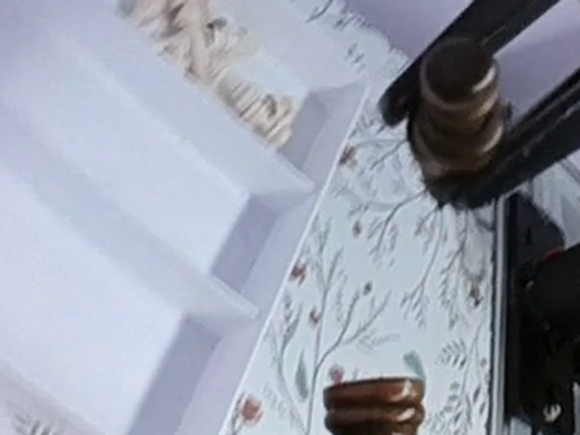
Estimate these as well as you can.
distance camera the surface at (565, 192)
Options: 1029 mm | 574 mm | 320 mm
574 mm
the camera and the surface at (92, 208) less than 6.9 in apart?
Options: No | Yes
No
